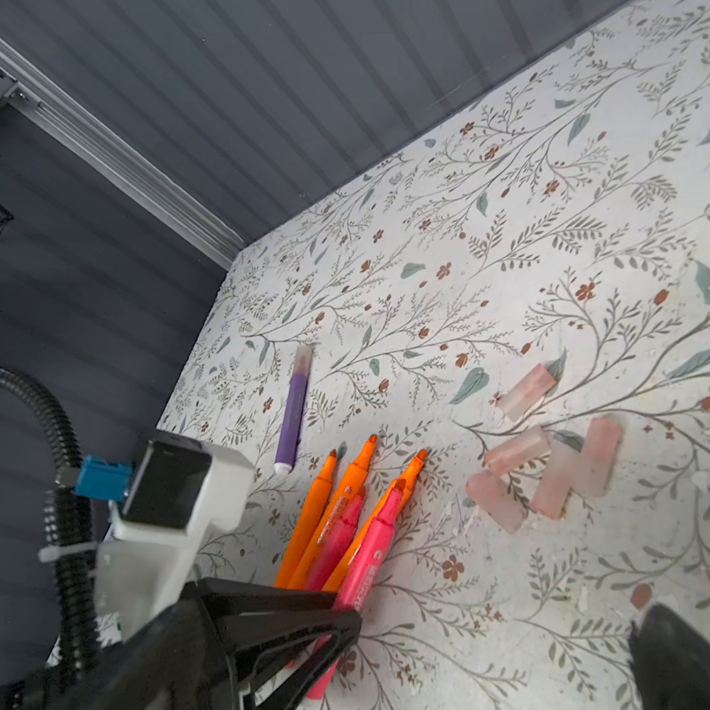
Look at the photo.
distance from fingertips to the pink-red pen seen at (353,593): 18.4 cm.
the purple pen seen at (288,436) depth value: 42.0 cm.
the purple pen seen at (288,436) left-right offset relative to the gripper: Left by 12.4 cm.
lateral correction for the orange pen seen at (321,488): Left.
forward gap from fingertips along the approach axis to the orange pen seen at (321,488): 21.8 cm.
